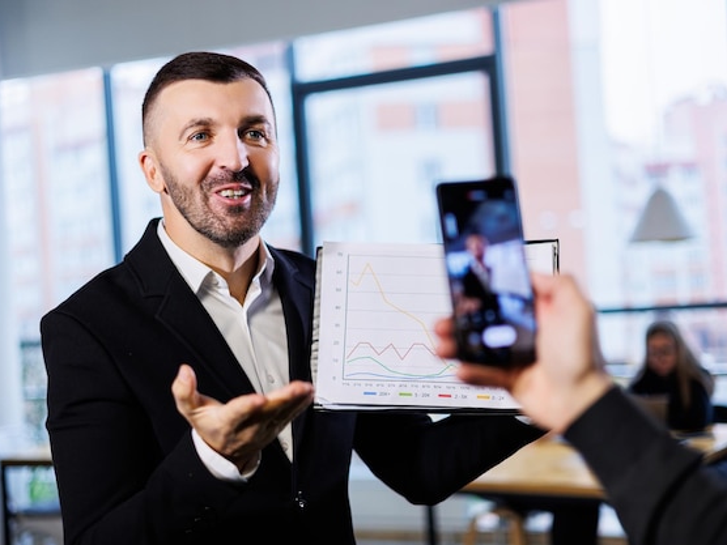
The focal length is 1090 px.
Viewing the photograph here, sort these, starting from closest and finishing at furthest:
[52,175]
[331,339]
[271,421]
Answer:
[271,421] < [331,339] < [52,175]

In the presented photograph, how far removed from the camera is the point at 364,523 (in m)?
6.87

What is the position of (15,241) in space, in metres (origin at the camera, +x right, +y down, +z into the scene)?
(-2.46, -0.22, 7.69)

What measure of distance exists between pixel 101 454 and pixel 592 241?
5.20 m

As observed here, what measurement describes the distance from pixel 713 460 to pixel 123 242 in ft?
14.5

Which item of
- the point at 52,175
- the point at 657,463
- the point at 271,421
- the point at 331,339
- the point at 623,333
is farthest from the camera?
the point at 52,175

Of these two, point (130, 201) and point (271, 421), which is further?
point (130, 201)

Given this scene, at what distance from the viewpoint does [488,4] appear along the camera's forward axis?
6.23m

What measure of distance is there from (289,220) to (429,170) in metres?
1.02

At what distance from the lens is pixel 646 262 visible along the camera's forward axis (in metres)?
6.45

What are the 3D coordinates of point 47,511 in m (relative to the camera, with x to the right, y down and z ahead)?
(-1.75, 1.33, 6.05)

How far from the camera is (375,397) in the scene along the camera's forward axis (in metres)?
1.81

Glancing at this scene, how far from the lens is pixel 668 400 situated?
17.6 feet

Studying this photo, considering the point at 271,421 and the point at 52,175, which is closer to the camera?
the point at 271,421

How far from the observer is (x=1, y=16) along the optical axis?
728cm

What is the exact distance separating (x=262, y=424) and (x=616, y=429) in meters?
0.55

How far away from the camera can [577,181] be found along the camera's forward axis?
654cm

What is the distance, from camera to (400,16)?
6.39m

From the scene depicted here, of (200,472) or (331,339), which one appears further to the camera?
(331,339)

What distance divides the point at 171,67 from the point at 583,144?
4.91m

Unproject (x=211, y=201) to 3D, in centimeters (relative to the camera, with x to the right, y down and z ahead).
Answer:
(-26, -12, 188)

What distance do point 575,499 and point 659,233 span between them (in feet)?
5.99

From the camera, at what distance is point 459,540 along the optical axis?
6582 millimetres
